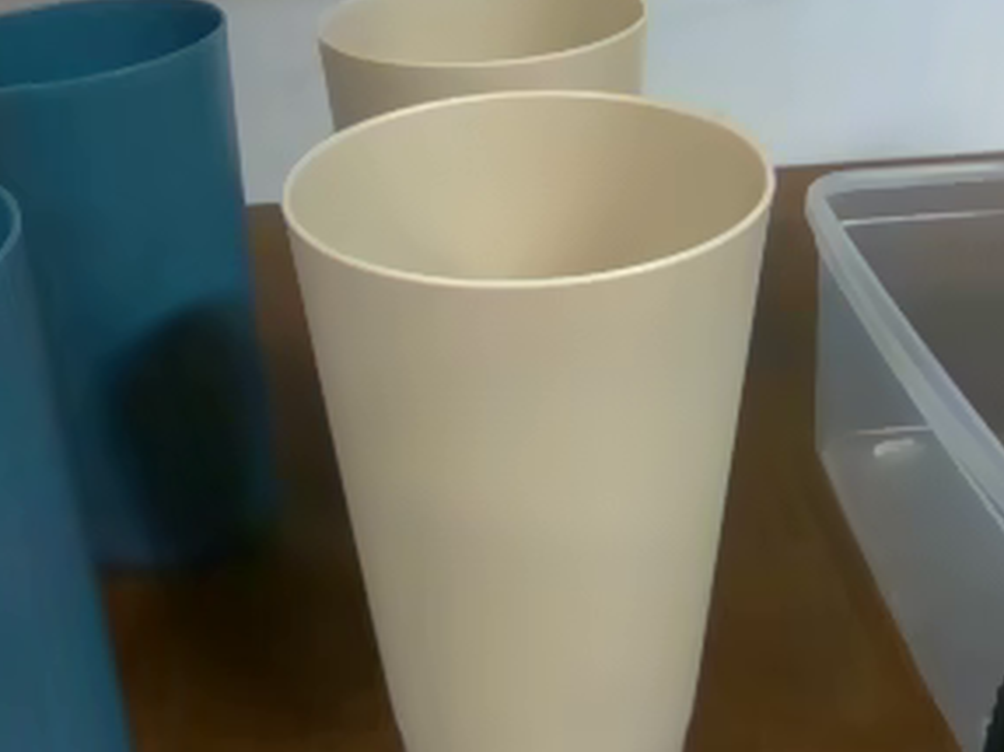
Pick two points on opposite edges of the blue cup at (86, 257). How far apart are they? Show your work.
Physical size ≈ 17.9 cm
Edges: (59, 6), (120, 566)
Size in the image = √((120 − 59)² + (566 − 6)²) = 563 px
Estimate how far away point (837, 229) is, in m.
0.34
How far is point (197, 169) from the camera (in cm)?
31.3
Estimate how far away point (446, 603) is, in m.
0.22
